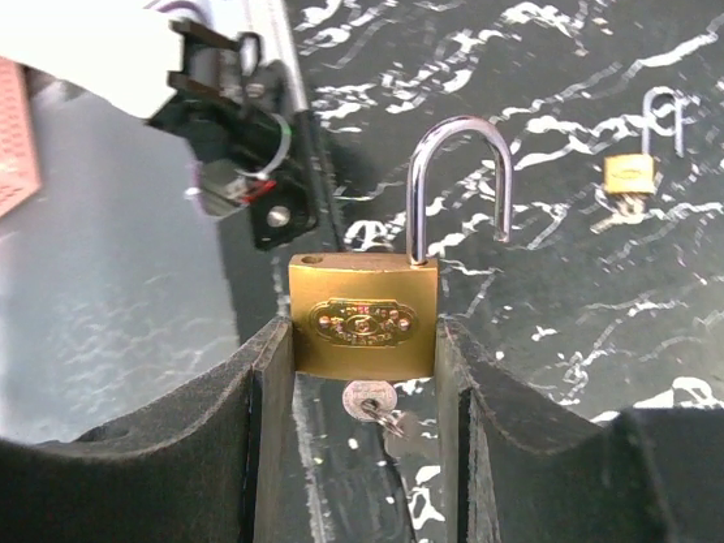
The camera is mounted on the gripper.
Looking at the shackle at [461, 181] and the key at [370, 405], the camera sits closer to the key.
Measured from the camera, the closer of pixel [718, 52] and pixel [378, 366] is pixel [378, 366].
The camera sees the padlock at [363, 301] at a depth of 13.9cm.
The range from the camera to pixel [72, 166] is 72.7cm.
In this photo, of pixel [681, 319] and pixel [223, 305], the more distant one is pixel [223, 305].
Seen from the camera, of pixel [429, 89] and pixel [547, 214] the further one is pixel [429, 89].
